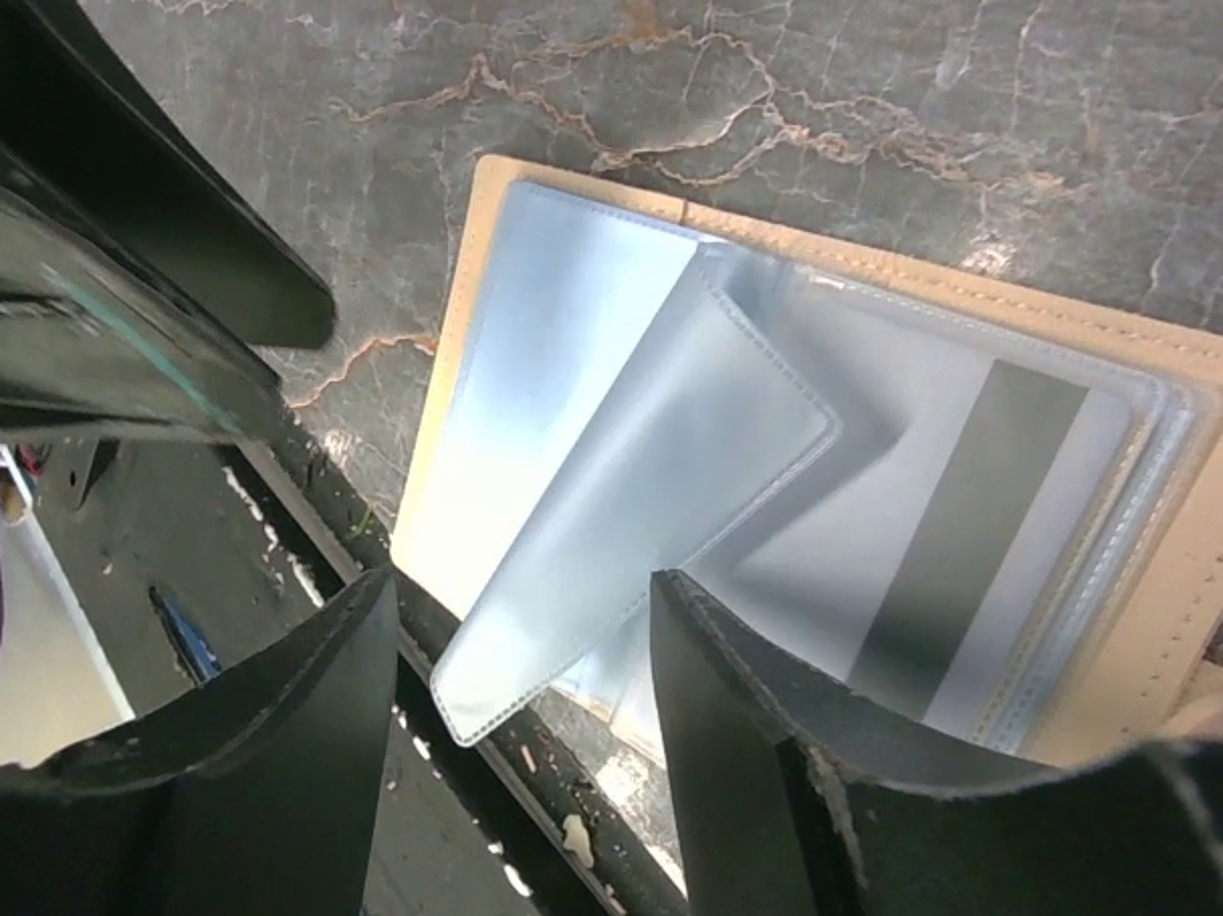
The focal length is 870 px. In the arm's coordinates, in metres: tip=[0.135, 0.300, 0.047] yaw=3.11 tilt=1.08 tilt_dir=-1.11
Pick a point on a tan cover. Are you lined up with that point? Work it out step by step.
Tan cover: at (1125, 680)
Where the gripper would land if lowered vertically: (581, 580)
Gap right in the picture ≈ 0.081 m
Gap up in the picture ≈ -0.011 m
Picture right, in the arm's axes = (cos(yaw), sin(yaw)) = (cos(3.11), sin(3.11)) = (-1.000, 0.032)
Picture up, in the arm's axes = (-sin(yaw), cos(yaw)) = (-0.032, -1.000)
Move = gap right * picture right + gap up * picture up = 0.081 * (-1.000, 0.032) + (-0.011) * (-0.032, -1.000) = (-0.081, 0.014) m
Goal = tip + move = (0.135, 0.300) + (-0.081, 0.014) = (0.054, 0.314) m
Length of the move = sqrt((-0.081)^2 + 0.014^2) = 0.082 m
Lined up (within 0.02 m)? 0.082 >= 0.02, so no
